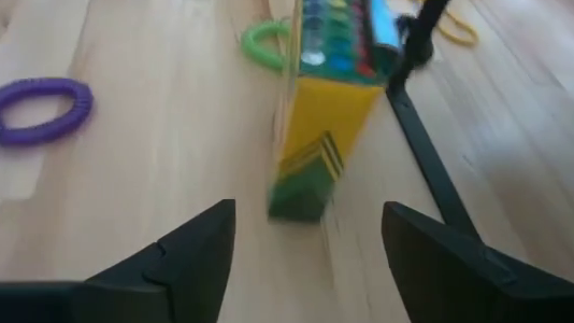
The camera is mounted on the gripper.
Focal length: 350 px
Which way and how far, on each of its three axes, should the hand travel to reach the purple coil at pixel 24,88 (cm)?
15.8 left; 2.2 up; 10.0 forward

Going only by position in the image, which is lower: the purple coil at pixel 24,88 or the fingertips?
the fingertips

